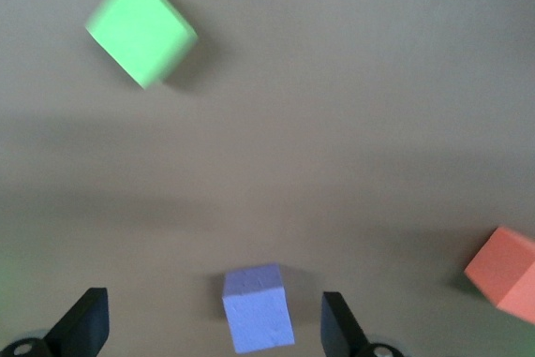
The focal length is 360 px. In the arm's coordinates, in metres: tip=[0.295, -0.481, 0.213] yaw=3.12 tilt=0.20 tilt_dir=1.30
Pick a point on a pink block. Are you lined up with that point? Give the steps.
Pink block: pixel (502, 268)
Where the gripper would land: (238, 171)
Error right in the image ≈ 0.255 m
Error up in the image ≈ -0.086 m
Image right, in the arm's axes = (cos(yaw), sin(yaw)) = (cos(3.12), sin(3.12)) = (-1.000, 0.022)
Image up, in the arm's axes = (-sin(yaw), cos(yaw)) = (-0.022, -1.000)
Move = error right × image right + error up × image up = 0.255 × (-1.000, 0.022) + (-0.086) × (-0.022, -1.000) = (-0.253, 0.092) m
Target = tip + move = (0.295, -0.481) + (-0.253, 0.092) = (0.042, -0.389) m
Length of the move = √((-0.253)² + 0.092²) = 0.269 m
Lined up (within 0.02 m)? 0.269 ≥ 0.02, so no
